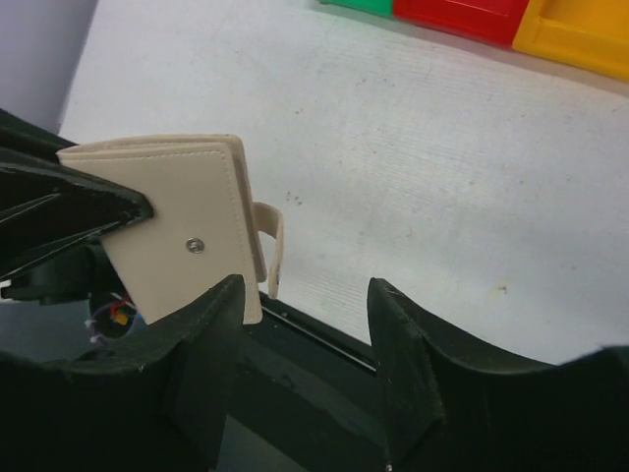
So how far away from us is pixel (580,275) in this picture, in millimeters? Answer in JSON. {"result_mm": 340}
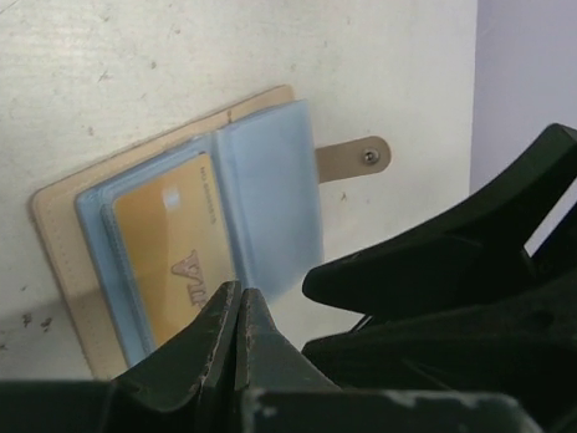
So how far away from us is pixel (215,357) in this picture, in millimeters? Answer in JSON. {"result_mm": 89}
